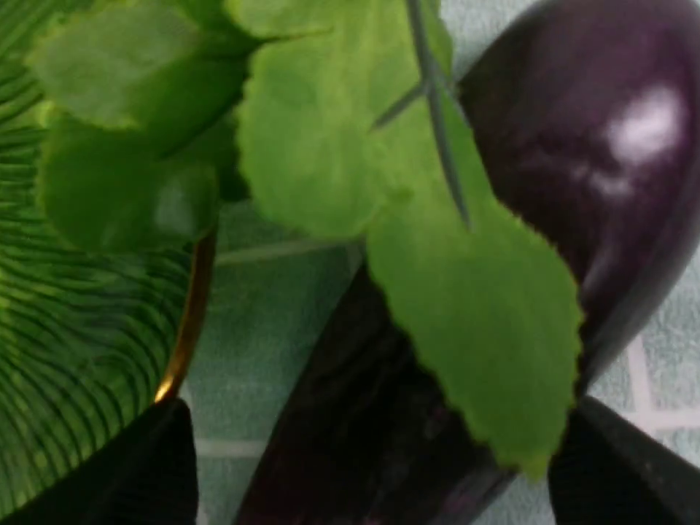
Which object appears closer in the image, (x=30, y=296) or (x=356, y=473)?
(x=356, y=473)

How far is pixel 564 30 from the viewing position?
9.7 cm

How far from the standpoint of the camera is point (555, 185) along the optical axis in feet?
0.307

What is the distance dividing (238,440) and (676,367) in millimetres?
93

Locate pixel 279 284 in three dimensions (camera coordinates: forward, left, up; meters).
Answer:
(0.143, 0.015, -0.005)

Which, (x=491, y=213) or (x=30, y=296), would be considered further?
(x=30, y=296)

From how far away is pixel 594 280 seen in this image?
0.308 feet

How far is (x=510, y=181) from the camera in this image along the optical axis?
0.096 m

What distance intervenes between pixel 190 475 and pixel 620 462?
2.74 inches

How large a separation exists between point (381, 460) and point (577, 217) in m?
0.047

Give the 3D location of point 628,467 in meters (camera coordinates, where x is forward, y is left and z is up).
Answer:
(0.088, -0.037, -0.027)

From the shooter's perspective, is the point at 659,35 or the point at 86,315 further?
the point at 86,315

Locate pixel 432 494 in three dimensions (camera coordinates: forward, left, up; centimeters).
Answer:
(10.4, -1.3, -3.7)

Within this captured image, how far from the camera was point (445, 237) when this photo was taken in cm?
8.6

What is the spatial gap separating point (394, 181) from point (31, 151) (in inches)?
4.51

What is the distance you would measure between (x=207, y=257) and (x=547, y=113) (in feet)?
0.270

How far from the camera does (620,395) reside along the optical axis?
124mm

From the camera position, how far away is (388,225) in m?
0.086

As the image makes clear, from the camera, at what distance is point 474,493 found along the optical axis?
105 mm

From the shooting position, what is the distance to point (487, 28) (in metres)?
0.126

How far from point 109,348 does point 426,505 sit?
8.8 cm
